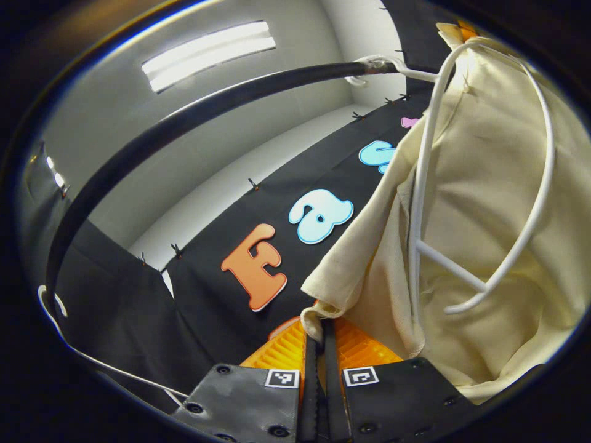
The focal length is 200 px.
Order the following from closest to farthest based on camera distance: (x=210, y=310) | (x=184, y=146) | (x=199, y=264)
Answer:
(x=210, y=310) → (x=199, y=264) → (x=184, y=146)

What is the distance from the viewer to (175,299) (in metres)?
0.752

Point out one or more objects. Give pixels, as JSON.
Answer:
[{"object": "cream garment", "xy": [487, 202]}, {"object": "black rail", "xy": [198, 117]}]

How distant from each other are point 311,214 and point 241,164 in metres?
1.089

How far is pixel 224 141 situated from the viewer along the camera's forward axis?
1530 millimetres

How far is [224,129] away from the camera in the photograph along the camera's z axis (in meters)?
1.462

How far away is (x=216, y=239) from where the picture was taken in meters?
0.907

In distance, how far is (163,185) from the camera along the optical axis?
1.359 meters

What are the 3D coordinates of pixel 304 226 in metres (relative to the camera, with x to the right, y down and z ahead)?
(0.034, 0.023, 0.750)

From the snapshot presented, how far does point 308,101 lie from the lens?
70.36 inches

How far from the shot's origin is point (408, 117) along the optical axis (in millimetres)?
893

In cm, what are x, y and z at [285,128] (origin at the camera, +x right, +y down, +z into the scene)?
(-12.0, -109.3, 183.0)

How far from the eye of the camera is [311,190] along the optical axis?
2.769 feet

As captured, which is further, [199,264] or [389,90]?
[389,90]

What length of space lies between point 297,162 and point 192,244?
75.4cm

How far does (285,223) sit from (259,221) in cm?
13.3

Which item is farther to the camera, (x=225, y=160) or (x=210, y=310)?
(x=225, y=160)

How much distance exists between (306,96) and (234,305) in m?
2.198
